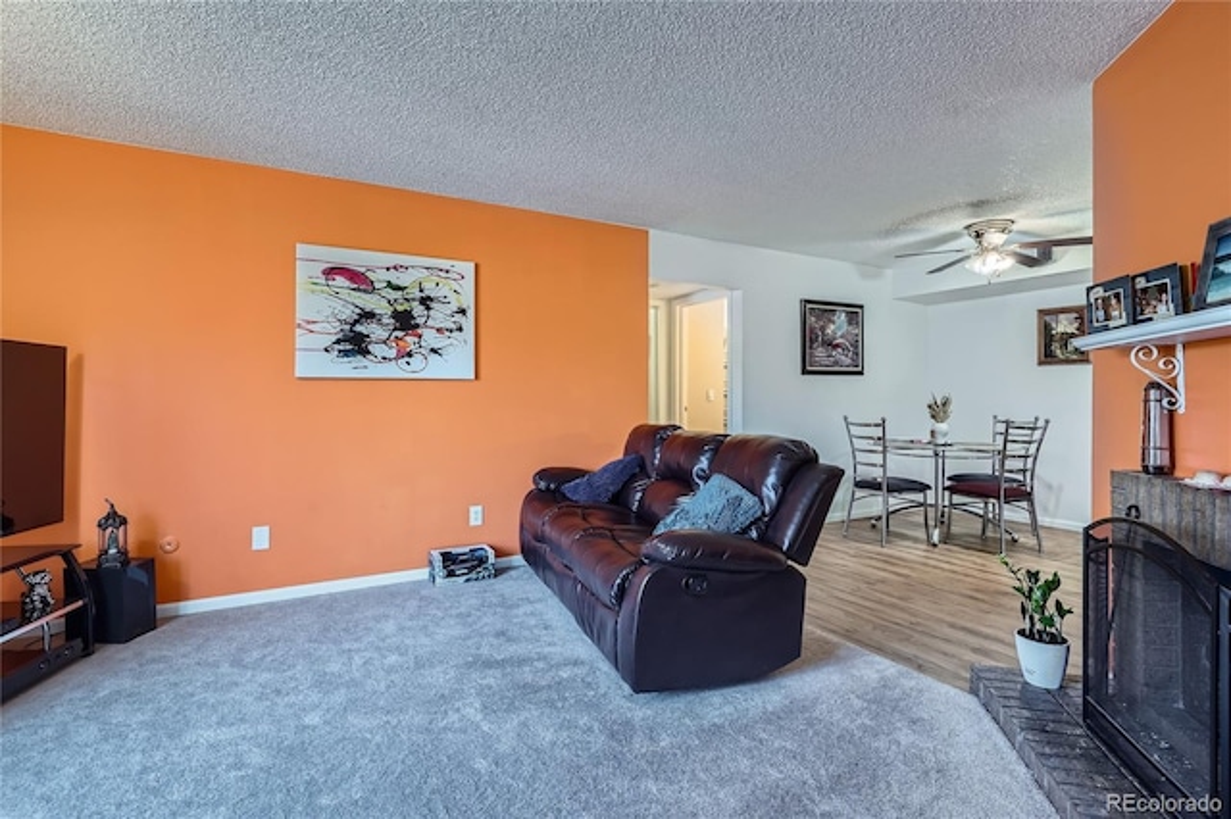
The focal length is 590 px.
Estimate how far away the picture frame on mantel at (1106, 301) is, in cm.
201.0
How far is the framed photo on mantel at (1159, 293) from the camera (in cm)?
177.9
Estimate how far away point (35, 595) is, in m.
2.438
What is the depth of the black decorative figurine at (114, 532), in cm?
276.1
